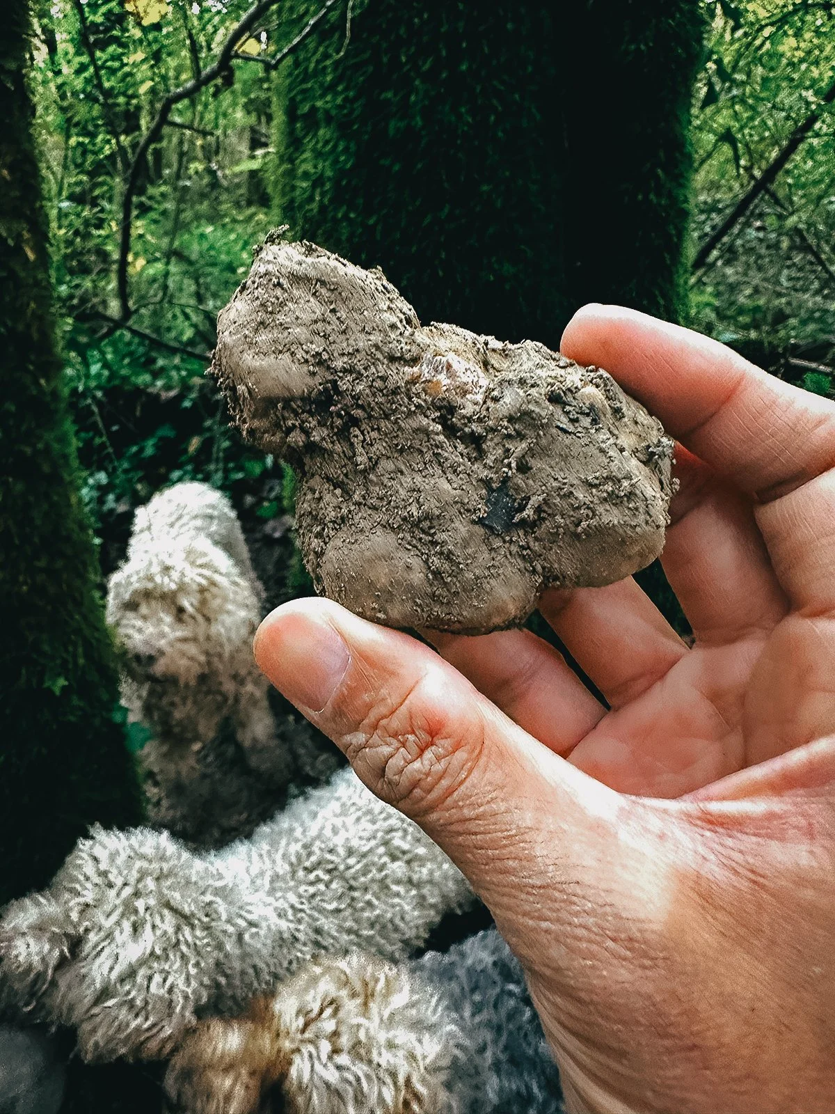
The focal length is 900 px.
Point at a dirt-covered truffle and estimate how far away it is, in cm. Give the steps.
Position in the image: (434, 448)
Endpoints: (220, 321), (638, 568)
Size in pixels = √((638 − 220)² + (568 − 321)²) = 486 px
Real size ≈ 8.8 cm
Distance = focal length × real size ÷ size in pixels = 900 × 8.8 ÷ 486 = 16.3 cm
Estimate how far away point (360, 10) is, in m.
0.24
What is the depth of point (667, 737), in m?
0.21
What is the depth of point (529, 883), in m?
0.16
